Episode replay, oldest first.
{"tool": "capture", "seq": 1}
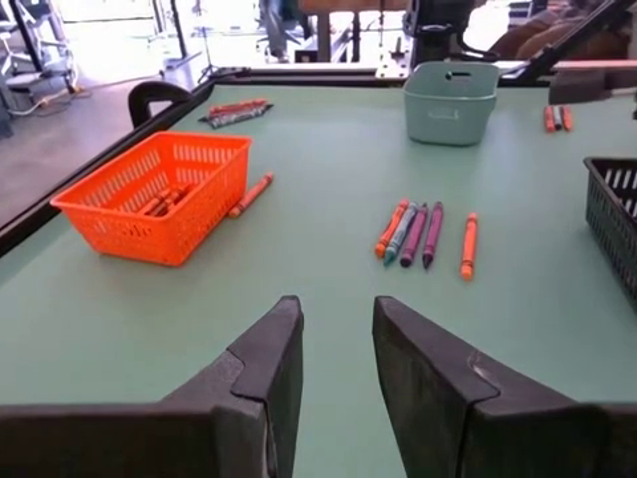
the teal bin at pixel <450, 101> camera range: 47.6 cm
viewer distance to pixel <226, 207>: 39.6 cm
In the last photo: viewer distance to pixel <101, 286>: 32.8 cm
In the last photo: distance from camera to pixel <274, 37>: 298.8 cm
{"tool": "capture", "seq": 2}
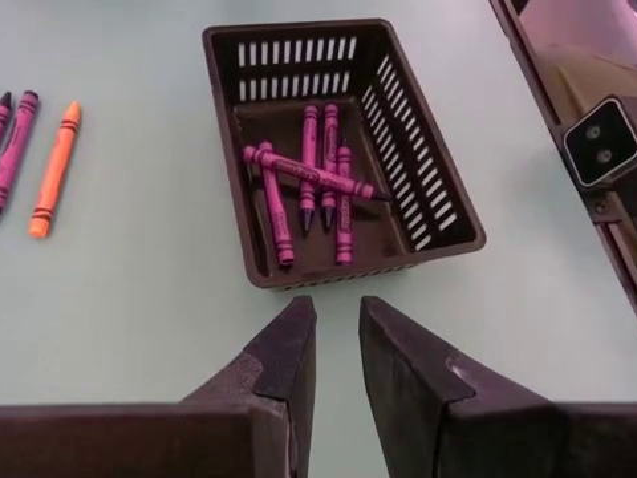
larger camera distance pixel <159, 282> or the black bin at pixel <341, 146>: the black bin at pixel <341, 146>
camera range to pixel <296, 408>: 6.2 cm
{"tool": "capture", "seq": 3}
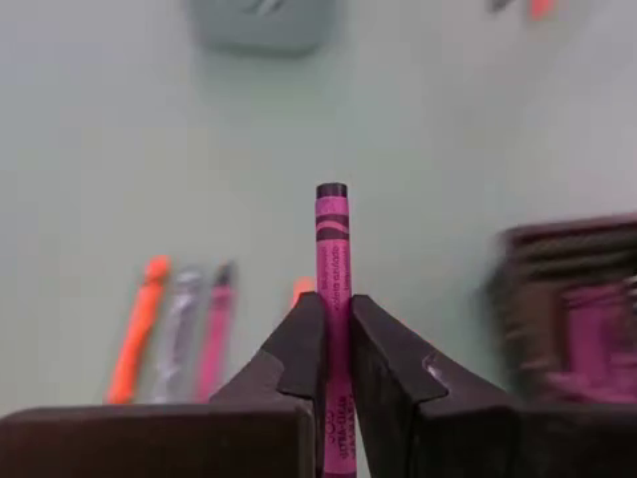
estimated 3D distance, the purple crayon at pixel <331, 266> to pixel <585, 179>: 23.2 cm
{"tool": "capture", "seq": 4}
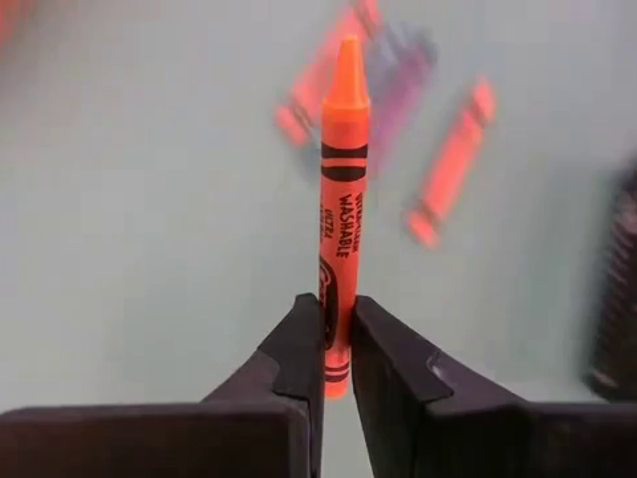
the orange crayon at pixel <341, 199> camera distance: 8.0 cm
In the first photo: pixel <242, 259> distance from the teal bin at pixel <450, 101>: 29.4 cm
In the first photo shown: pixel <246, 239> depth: 37.1 cm
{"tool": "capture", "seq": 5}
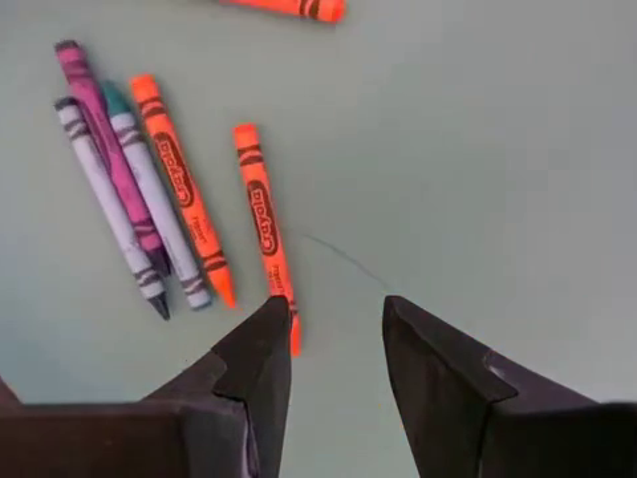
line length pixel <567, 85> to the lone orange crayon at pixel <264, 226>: 10.9 cm
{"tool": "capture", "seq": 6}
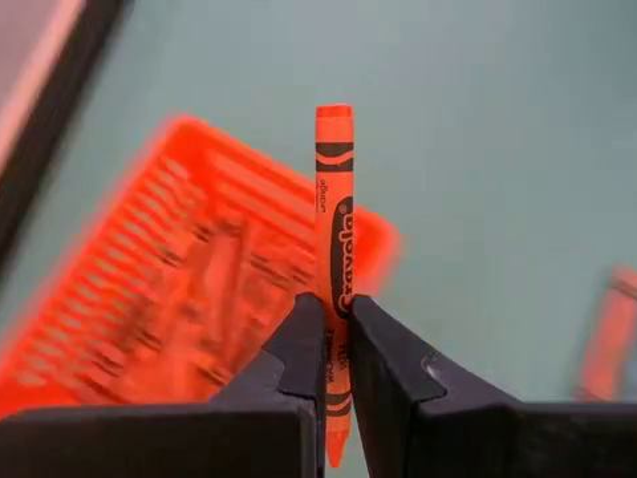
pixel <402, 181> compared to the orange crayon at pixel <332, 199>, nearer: the orange crayon at pixel <332, 199>
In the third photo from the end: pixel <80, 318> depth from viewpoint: 16.8 cm
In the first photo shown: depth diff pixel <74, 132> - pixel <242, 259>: 203.6 cm
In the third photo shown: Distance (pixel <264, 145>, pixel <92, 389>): 15.0 cm
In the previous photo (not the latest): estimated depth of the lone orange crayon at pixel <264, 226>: 15.3 cm
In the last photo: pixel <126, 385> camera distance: 19.1 cm
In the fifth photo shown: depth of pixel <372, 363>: 15.4 cm
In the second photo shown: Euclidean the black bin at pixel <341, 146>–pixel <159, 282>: 13.9 cm
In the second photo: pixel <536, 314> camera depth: 24.7 cm
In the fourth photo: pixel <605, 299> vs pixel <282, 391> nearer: pixel <282, 391>
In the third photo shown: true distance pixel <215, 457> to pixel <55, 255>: 20.7 cm
